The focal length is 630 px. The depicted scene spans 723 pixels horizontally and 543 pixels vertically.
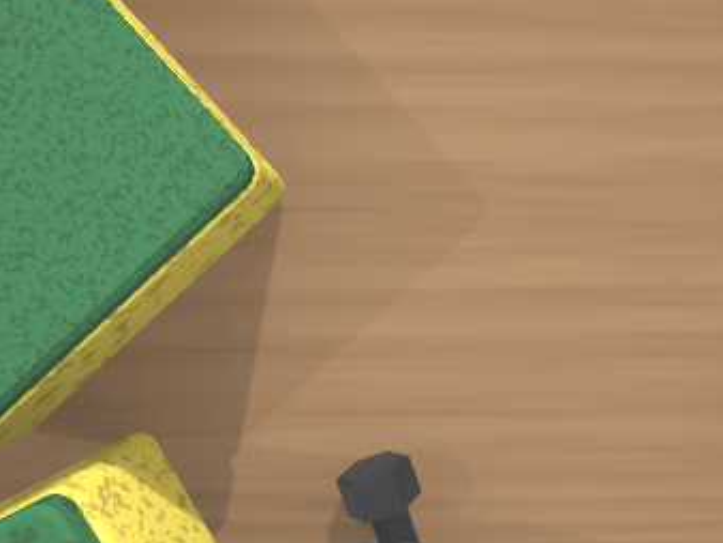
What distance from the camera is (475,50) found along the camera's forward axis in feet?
0.39

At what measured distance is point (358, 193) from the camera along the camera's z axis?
4.71 inches

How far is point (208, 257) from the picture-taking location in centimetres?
11.2

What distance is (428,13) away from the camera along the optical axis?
0.12m

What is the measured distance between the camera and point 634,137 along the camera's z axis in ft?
0.38

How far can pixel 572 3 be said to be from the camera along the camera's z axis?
4.60 inches

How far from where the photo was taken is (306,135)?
0.12m

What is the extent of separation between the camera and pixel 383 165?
4.70 inches

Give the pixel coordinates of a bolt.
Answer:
(386, 507)

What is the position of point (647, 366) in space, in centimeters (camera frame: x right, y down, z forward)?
(5.6, 1.8, 11.8)

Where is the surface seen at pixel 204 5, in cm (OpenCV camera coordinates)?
(-2.8, -4.7, 12.0)
